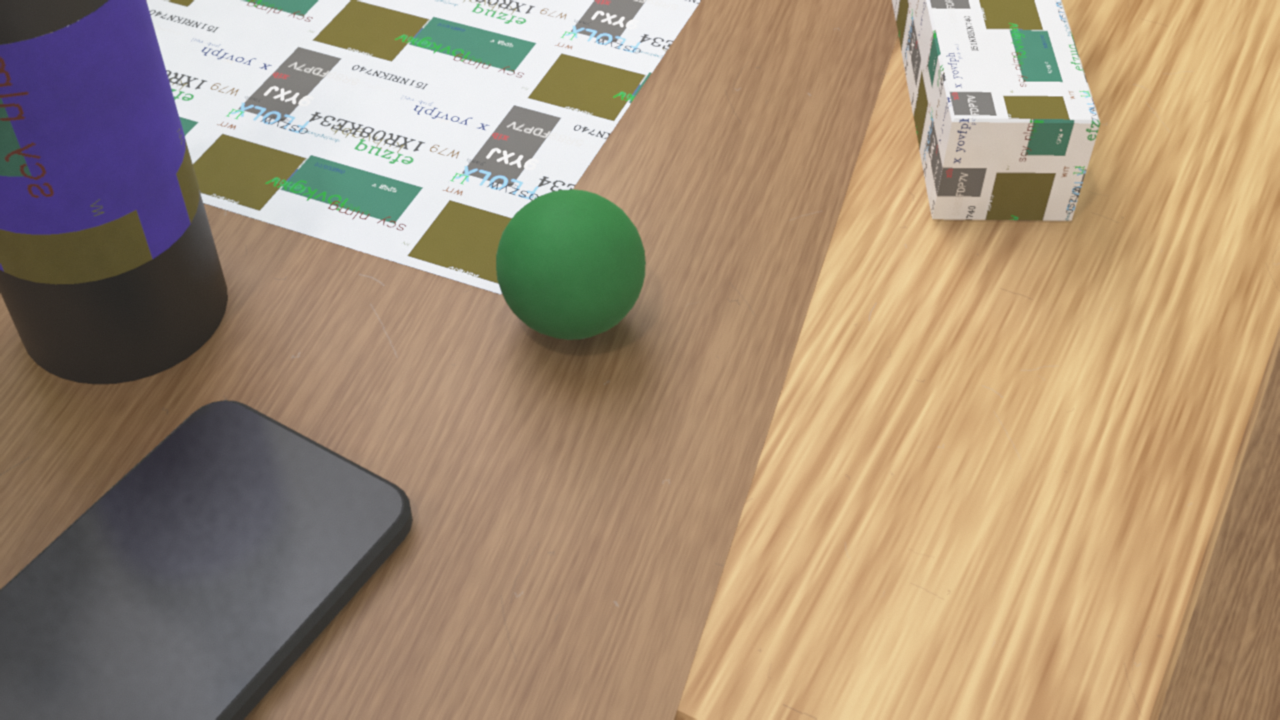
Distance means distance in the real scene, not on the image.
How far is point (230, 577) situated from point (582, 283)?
0.391 ft

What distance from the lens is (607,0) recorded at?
1.795 ft

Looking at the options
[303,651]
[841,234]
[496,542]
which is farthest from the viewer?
[841,234]

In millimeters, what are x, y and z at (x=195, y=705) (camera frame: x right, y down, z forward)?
(-103, 80, 341)

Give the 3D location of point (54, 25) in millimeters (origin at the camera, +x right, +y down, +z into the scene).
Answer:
(-134, -76, 336)

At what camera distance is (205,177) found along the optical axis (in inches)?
18.83

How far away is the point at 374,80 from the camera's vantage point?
0.514 m

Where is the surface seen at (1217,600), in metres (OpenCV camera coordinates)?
(0.563, 0.235, 1.438)

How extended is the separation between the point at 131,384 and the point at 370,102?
139 millimetres

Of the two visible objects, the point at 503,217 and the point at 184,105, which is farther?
the point at 184,105

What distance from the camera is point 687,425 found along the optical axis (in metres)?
0.409

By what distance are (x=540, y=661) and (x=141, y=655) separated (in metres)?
0.094

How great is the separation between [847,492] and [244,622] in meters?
0.158

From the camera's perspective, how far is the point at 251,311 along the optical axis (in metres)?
0.438

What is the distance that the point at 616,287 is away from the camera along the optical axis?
406 millimetres

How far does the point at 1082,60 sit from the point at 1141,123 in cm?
3.8

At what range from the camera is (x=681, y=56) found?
0.524 m

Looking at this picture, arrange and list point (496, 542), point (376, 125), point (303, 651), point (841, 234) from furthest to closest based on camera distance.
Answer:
point (376, 125)
point (841, 234)
point (496, 542)
point (303, 651)

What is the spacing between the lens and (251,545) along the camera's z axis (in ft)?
1.217

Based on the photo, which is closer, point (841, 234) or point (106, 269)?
point (106, 269)

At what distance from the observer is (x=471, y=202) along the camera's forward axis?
47.1 cm

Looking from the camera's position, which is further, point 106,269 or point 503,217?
point 503,217

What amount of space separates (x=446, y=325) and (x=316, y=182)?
79mm
